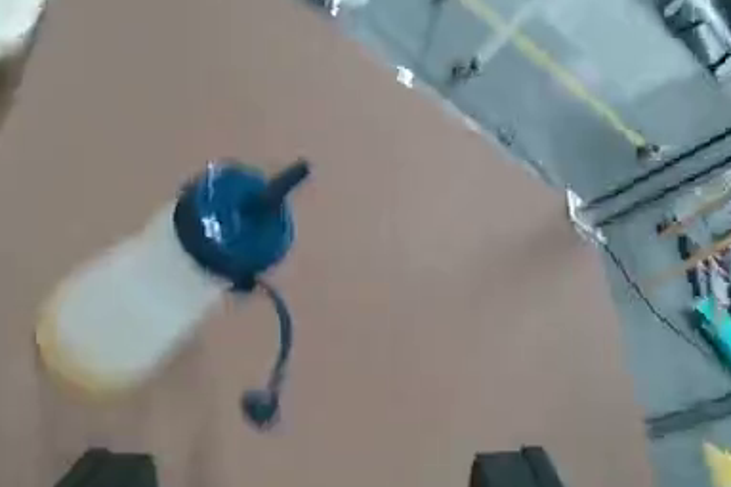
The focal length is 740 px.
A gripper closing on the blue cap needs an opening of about 5.3 cm.
